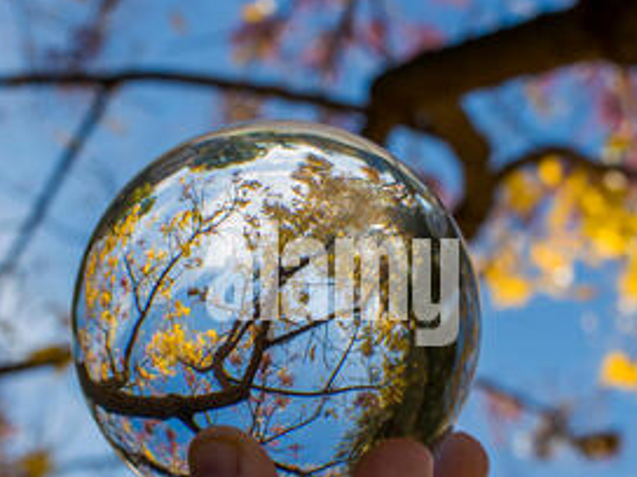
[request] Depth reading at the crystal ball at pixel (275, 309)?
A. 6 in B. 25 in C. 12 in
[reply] A. 6 in
